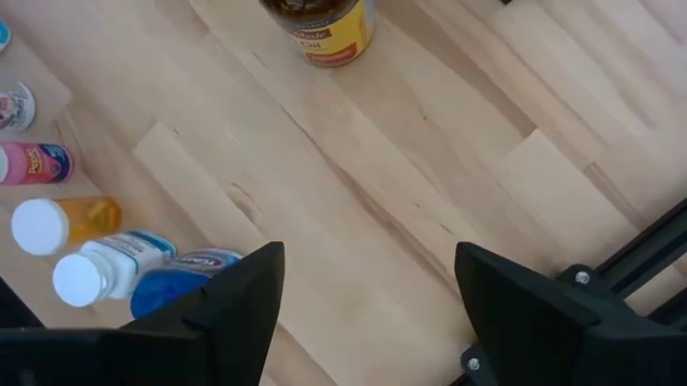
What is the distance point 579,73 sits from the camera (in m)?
0.28

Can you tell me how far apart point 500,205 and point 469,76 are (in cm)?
11.0

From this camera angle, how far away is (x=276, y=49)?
0.30 meters

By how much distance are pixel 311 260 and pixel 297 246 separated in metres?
0.02

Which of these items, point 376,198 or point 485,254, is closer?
point 485,254

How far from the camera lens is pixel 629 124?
0.28 meters

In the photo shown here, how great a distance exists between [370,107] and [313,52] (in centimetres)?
7.0

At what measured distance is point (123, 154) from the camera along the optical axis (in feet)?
1.08

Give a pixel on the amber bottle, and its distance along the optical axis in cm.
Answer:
(321,26), 20.9 cm

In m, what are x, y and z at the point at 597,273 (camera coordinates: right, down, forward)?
(0.198, 0.061, 0.268)

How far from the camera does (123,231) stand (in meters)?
0.34

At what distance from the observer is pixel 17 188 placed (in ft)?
1.14

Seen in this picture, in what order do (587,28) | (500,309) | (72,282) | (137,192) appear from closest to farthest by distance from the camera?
(500,309), (72,282), (587,28), (137,192)

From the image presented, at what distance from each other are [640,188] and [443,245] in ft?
0.53

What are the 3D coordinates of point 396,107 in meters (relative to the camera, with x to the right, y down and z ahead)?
(0.046, -0.074, 0.295)

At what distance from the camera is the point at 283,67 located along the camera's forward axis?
303 millimetres

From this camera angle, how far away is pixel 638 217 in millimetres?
280

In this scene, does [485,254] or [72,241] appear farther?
[72,241]
